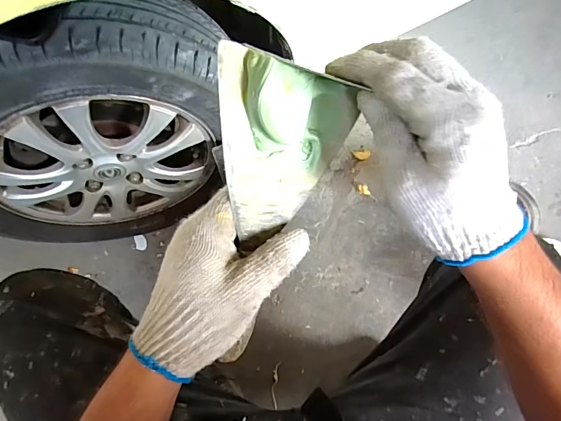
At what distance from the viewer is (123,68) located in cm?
51.0

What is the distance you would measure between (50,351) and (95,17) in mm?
395

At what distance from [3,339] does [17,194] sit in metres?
0.346

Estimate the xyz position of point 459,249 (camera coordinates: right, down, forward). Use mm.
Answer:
(105, 23, 236)

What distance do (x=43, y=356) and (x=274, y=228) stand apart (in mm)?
335

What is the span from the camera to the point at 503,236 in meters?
0.231

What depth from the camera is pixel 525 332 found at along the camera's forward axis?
24.4 cm

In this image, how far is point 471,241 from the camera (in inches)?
9.09

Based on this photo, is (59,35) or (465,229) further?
(59,35)

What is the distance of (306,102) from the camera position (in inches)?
9.55

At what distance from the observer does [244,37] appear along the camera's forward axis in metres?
0.920

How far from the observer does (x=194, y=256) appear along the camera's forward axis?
0.246 m

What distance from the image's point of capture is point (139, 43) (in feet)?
1.656

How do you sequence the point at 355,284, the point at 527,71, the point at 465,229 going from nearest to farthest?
the point at 465,229, the point at 355,284, the point at 527,71

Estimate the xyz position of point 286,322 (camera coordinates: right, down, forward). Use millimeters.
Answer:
(13, 239, 856)

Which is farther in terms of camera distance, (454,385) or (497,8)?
(497,8)

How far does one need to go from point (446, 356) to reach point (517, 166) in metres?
0.774

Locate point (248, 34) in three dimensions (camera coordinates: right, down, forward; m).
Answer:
(-0.074, -0.409, 0.929)

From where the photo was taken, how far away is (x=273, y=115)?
9.42 inches

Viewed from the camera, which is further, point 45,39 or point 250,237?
point 45,39

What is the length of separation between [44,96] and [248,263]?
423mm

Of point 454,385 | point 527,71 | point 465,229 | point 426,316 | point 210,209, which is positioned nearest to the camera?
point 465,229

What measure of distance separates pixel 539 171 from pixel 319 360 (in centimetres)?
74.2
